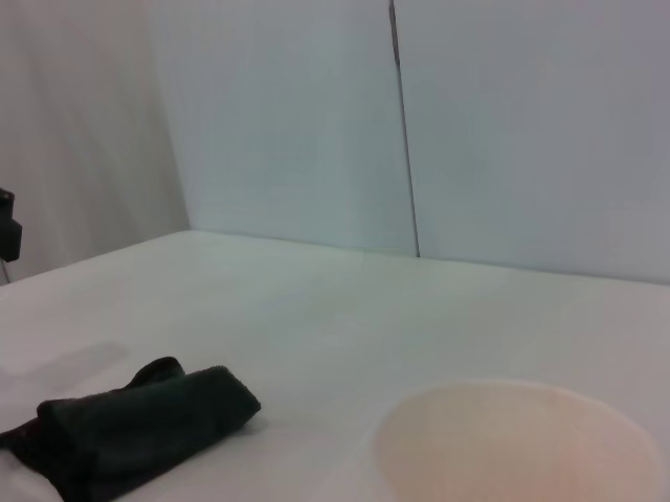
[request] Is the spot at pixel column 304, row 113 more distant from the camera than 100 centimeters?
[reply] no
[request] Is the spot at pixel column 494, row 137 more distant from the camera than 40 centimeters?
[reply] yes
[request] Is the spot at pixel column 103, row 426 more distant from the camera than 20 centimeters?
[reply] yes
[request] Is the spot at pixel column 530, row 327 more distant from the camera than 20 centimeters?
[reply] yes
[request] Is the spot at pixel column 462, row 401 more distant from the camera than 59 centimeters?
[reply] no
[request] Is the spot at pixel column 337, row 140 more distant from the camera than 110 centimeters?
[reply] no
